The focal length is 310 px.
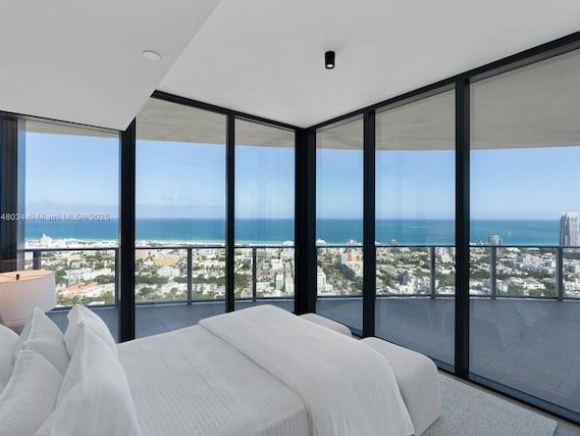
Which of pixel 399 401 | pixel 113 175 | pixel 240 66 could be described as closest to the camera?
pixel 399 401

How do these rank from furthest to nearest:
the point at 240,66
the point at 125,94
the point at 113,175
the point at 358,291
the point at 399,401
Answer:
the point at 358,291 > the point at 113,175 > the point at 240,66 > the point at 125,94 > the point at 399,401

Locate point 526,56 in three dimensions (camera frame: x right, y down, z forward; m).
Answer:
(1.83, -1.24, 2.30)

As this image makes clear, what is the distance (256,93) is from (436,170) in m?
2.02

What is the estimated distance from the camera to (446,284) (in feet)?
9.71

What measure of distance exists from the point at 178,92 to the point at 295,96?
1208mm

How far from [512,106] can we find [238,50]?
7.52 feet

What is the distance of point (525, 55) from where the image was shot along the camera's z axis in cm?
230

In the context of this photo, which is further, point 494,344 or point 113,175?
point 113,175

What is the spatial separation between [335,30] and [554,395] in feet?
10.4

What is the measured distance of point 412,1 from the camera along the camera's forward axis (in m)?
1.83

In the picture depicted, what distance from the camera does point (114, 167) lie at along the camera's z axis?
3186 mm

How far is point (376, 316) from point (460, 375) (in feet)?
3.52

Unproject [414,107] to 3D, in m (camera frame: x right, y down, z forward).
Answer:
(1.33, -1.18, 3.24)

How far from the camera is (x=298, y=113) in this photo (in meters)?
3.89

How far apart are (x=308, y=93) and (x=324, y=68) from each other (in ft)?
1.78

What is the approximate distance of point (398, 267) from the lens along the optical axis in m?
3.43

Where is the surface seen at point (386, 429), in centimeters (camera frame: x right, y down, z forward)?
(53, 115, 165)

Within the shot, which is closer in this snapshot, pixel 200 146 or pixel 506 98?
pixel 506 98

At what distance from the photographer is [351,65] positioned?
2.63 meters

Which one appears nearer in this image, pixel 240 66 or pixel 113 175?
pixel 240 66

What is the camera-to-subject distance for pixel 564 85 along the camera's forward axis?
2218mm

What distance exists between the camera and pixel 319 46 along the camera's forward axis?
2349 mm
